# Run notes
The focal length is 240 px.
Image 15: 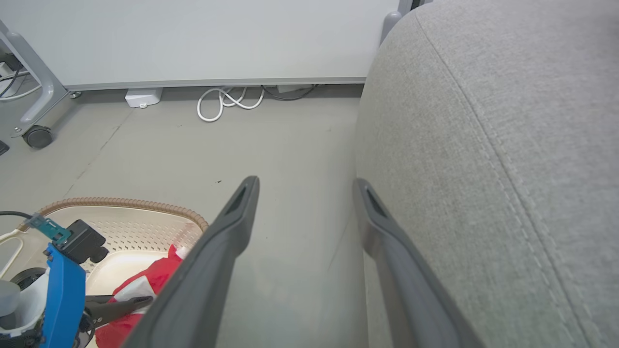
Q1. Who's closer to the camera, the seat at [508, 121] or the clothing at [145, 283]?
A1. seat

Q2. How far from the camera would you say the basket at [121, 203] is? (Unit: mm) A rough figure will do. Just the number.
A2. 320

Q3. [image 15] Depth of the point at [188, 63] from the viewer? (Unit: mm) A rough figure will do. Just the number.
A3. 615

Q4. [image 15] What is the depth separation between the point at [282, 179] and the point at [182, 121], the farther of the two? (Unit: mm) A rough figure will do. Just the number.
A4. 127

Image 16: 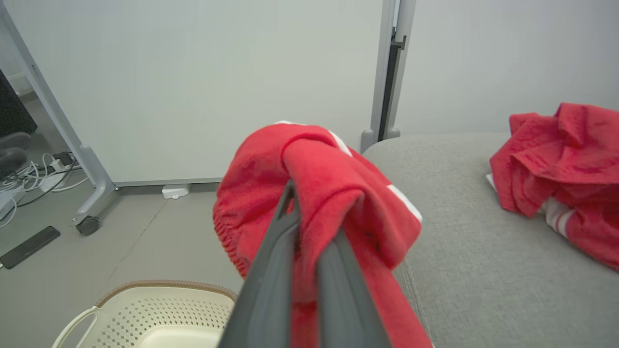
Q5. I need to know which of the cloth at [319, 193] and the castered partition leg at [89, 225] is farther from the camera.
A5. castered partition leg

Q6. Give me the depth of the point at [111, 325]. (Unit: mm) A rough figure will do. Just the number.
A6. 427

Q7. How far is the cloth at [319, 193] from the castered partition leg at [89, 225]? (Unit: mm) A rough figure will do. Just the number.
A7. 996

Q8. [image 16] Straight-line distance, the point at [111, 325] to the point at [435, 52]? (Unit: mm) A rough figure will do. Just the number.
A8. 947

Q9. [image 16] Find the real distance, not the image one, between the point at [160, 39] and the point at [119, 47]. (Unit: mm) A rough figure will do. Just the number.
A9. 117

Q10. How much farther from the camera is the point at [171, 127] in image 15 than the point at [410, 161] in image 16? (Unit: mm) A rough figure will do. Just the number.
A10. 262

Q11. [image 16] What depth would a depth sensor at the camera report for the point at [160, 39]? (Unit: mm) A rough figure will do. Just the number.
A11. 585

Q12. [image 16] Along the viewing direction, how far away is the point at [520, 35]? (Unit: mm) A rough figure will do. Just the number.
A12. 566

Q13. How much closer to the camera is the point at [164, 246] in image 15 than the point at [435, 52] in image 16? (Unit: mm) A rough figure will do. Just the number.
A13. 206

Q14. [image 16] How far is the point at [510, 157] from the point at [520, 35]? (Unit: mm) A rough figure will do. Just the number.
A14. 539

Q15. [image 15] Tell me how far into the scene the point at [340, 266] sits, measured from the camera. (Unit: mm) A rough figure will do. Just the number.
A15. 412

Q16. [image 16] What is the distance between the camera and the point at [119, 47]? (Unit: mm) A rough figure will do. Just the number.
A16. 594

